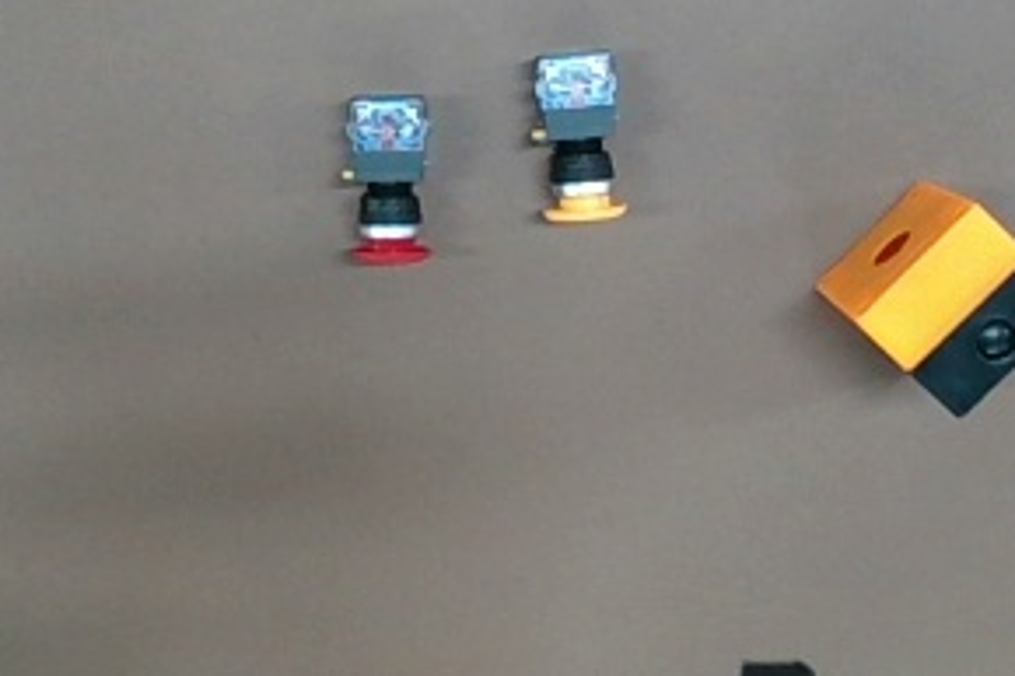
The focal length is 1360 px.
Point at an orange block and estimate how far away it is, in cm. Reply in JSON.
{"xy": [939, 253], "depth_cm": 57.4}
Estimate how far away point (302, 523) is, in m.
0.68
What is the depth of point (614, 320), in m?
0.66
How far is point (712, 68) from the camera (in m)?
0.64
